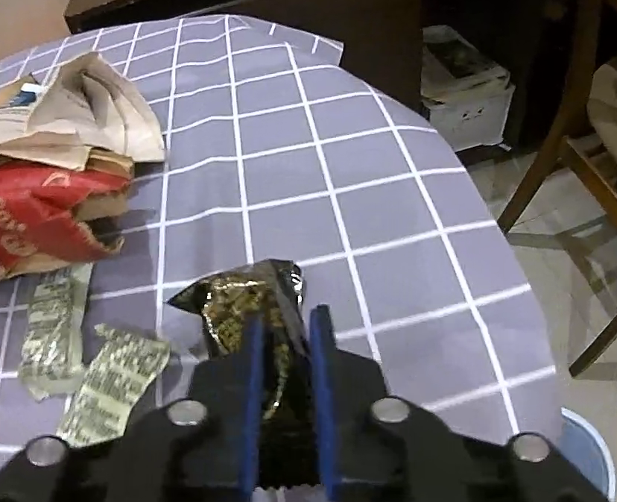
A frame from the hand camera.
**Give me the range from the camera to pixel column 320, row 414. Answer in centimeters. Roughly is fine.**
I'd estimate 8 cm.

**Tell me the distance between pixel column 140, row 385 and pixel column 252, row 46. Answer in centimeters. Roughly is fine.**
roughly 22 cm

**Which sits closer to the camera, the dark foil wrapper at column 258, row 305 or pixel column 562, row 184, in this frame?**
The dark foil wrapper at column 258, row 305 is the nearer one.

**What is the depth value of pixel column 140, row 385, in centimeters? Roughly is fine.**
15 cm, roughly.

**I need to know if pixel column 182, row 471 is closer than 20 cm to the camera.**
Yes

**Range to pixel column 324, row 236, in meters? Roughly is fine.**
Approximately 0.19 m.

